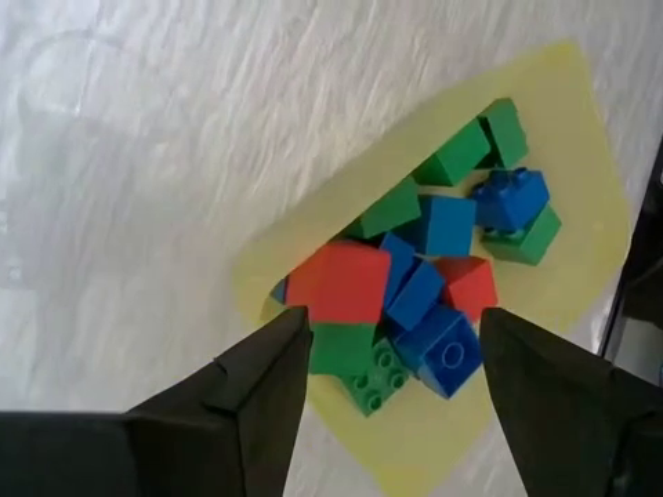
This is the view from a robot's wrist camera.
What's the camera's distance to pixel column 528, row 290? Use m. 0.269 metres
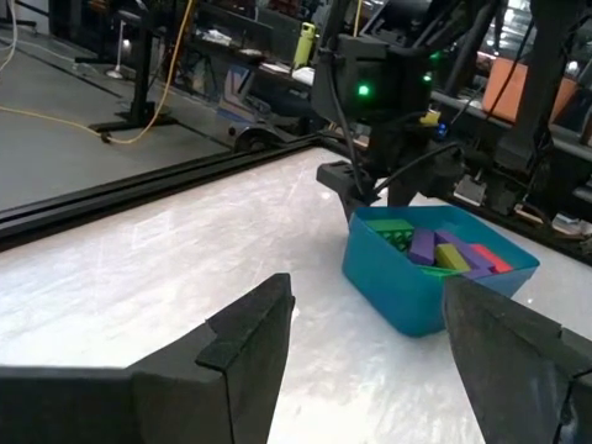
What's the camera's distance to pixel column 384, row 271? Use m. 0.356 metres
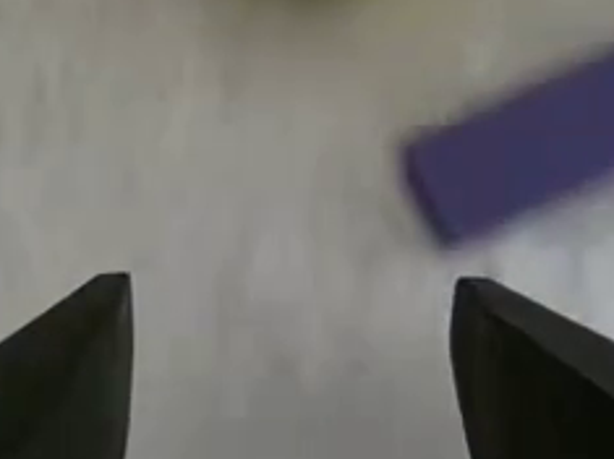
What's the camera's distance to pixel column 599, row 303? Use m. 0.190 metres
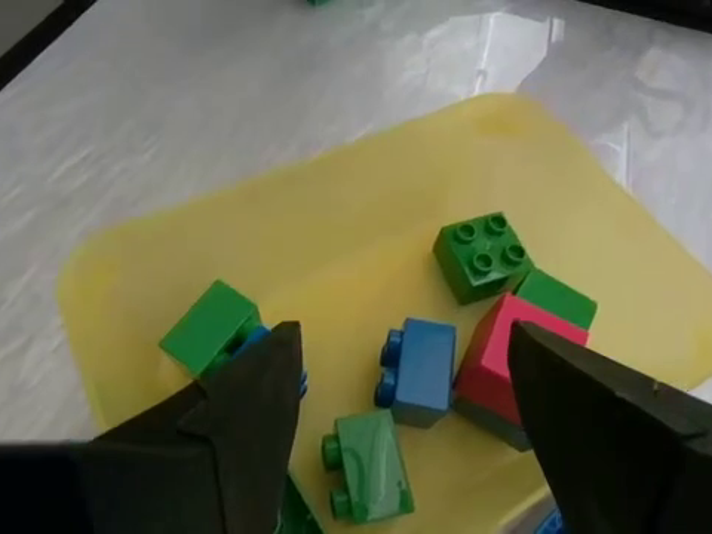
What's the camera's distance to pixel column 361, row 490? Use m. 0.148 metres
